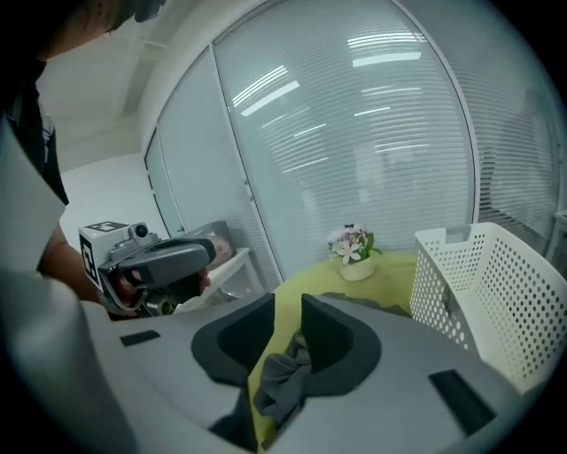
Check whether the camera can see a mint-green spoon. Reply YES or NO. NO
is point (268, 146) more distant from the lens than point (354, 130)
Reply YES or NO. YES
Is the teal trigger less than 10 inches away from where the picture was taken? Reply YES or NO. I'd need a view that shows the teal trigger, and this one doesn't.
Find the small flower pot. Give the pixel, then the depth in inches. (354, 252), 14.8 inches
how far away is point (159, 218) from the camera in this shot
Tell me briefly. About 66.1 inches from the camera.
